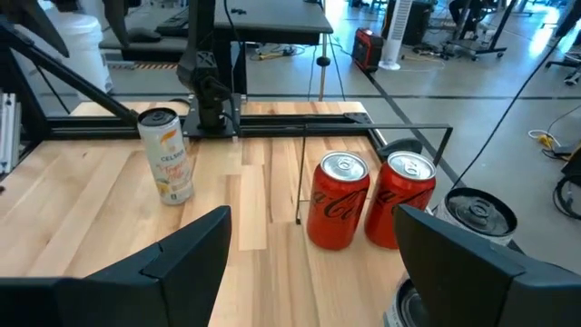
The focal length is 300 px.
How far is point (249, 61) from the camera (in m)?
3.447
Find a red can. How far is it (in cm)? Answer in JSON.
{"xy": [406, 178], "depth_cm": 32.5}
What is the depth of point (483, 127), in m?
2.469
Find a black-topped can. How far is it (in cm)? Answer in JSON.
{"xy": [470, 208], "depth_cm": 24.4}
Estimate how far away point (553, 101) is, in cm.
296.1
